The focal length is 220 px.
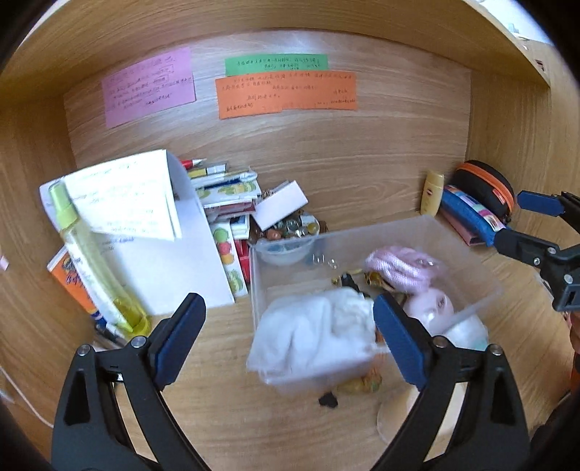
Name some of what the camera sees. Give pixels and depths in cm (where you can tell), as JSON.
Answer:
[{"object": "clear plastic bin", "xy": [474, 261]}, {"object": "yellow-green spray bottle", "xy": [91, 261]}, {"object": "white cloth", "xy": [319, 333], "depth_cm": 13.8}]

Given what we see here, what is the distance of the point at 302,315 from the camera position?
0.147 m

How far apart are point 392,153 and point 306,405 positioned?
1.323ft

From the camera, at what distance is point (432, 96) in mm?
305

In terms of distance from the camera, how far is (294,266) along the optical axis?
1.033 ft

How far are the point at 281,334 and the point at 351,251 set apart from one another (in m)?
0.177

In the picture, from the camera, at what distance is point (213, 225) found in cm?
23.7

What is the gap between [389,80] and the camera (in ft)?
0.920

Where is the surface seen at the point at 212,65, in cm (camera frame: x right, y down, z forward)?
(-10.4, -22.7, 22.3)

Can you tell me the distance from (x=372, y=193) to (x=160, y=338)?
40.0cm

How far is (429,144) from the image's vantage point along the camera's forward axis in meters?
0.361

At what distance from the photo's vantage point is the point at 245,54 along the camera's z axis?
22.4cm

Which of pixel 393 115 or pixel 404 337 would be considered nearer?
pixel 404 337

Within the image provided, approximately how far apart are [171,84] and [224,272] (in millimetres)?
266

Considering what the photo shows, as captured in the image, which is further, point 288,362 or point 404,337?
point 288,362

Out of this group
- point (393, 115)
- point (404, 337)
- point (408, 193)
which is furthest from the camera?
point (408, 193)

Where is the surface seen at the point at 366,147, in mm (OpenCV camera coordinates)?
(129, -148, 342)

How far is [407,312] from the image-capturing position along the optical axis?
0.654 ft
